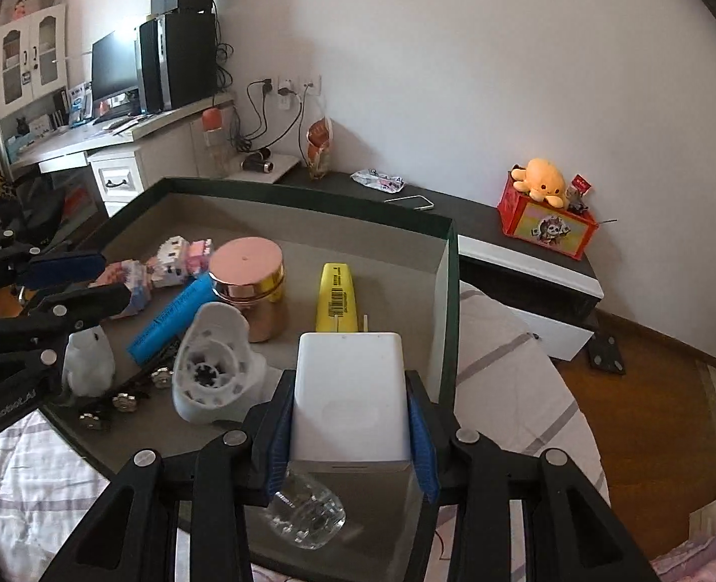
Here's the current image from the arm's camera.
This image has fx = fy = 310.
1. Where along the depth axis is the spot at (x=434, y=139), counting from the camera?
0.979 m.
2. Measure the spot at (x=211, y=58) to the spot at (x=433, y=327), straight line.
1.228 m.
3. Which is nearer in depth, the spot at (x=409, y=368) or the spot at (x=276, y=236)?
The spot at (x=409, y=368).
